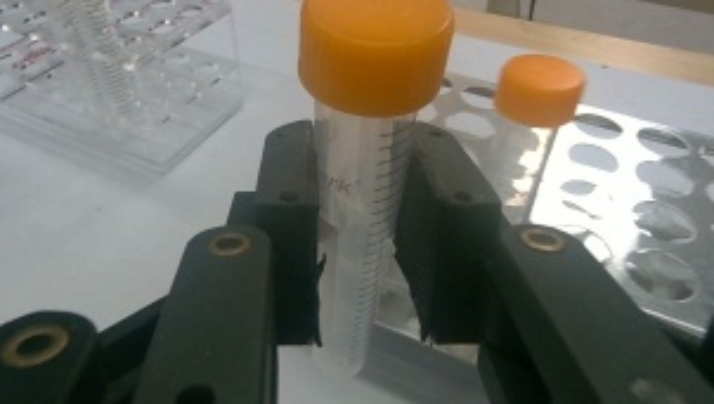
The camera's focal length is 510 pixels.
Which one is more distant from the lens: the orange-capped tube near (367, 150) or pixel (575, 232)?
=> Pixel (575, 232)
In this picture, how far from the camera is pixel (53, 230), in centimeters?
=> 25.1 cm
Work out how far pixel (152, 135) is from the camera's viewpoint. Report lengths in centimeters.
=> 30.2 cm
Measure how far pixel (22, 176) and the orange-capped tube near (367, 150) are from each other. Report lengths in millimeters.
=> 283 mm
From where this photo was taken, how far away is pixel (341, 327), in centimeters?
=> 10.4 cm
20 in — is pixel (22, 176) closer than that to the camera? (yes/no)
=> Yes
